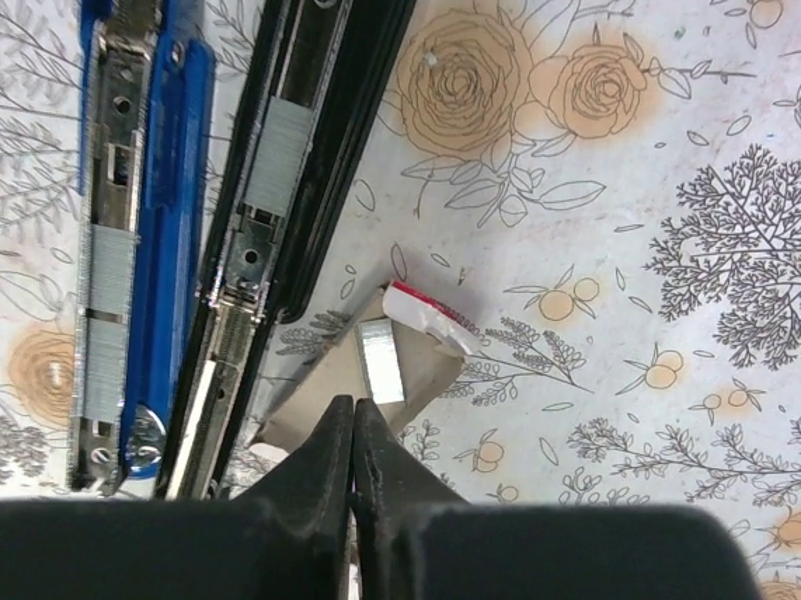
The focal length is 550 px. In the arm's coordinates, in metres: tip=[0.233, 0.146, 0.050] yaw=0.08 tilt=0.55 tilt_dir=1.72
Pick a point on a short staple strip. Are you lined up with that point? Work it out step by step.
Short staple strip: pixel (380, 359)
Where the gripper would land: (361, 353)
Offset right in the picture ~ 0.007 m
Offset up in the picture ~ -0.002 m
Picture right, in the arm's axes = (cos(yaw), sin(yaw)) = (cos(0.08), sin(0.08)) = (0.997, 0.080)
Picture up, in the arm's axes = (-sin(yaw), cos(yaw)) = (-0.080, 0.997)
Move = offset right * picture right + offset up * picture up = 0.007 * (0.997, 0.080) + (-0.002) * (-0.080, 0.997) = (0.007, -0.001) m
Goal = tip + move = (0.233, 0.146) + (0.007, -0.001) = (0.240, 0.145) m
Distance to move = sqrt(0.007**2 + (-0.001)**2) = 0.007 m
Lined up (within 0.02 m)? 0.007 < 0.02, so yes
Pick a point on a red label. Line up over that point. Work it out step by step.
Red label: pixel (425, 313)
Where the gripper would land: (361, 353)
Offset right in the picture ~ 0.021 m
Offset up in the picture ~ 0.015 m
Picture right, in the arm's axes = (cos(yaw), sin(yaw)) = (cos(0.08), sin(0.08)) = (0.997, 0.080)
Picture up, in the arm's axes = (-sin(yaw), cos(yaw)) = (-0.080, 0.997)
Move = offset right * picture right + offset up * picture up = 0.021 * (0.997, 0.080) + 0.015 * (-0.080, 0.997) = (0.020, 0.017) m
Goal = tip + move = (0.233, 0.146) + (0.020, 0.017) = (0.253, 0.163) m
Distance to move = sqrt(0.020**2 + 0.017**2) = 0.026 m
Lined up before moving (within 0.02 m)? 0.026 >= 0.02, so no
